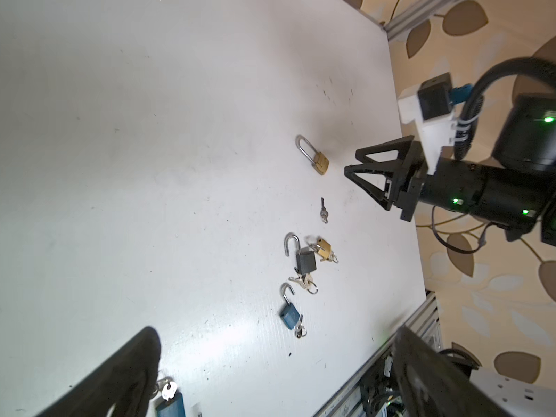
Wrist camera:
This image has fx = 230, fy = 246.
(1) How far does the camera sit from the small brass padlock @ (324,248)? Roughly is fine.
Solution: Maybe 38 centimeters.
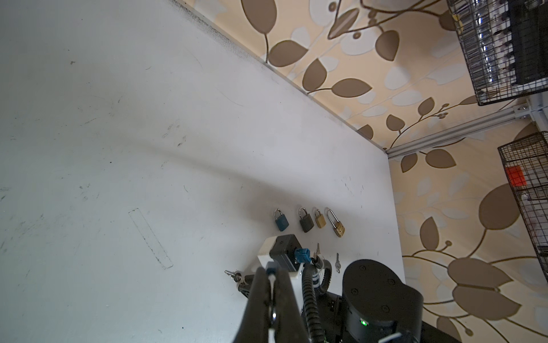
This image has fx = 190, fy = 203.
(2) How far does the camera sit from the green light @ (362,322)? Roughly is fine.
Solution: Maybe 17 centimeters.
